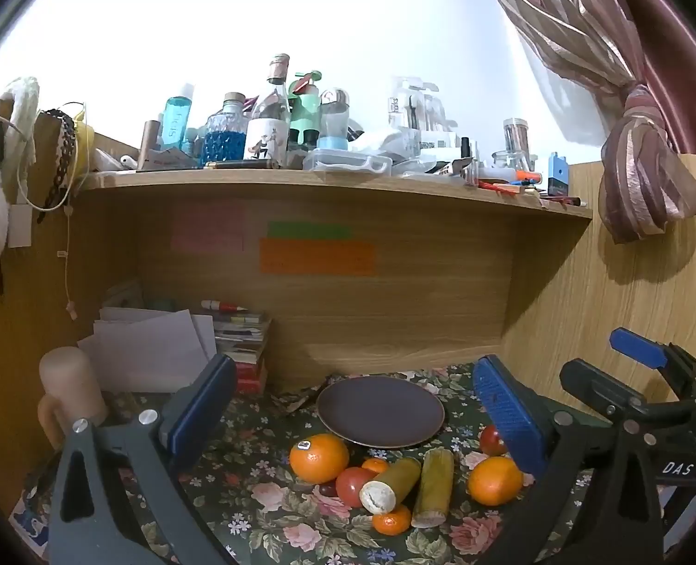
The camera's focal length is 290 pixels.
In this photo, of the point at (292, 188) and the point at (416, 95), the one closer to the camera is the point at (292, 188).
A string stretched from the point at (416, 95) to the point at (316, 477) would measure 58.6 centimetres.
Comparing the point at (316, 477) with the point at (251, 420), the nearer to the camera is the point at (316, 477).
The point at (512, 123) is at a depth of 42.9 centimetres.
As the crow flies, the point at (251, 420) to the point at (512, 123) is 69.5 centimetres.
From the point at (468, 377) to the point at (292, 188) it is 49.2 centimetres.
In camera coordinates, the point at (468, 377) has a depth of 53.1 centimetres.
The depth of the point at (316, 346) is 53.2 centimetres.
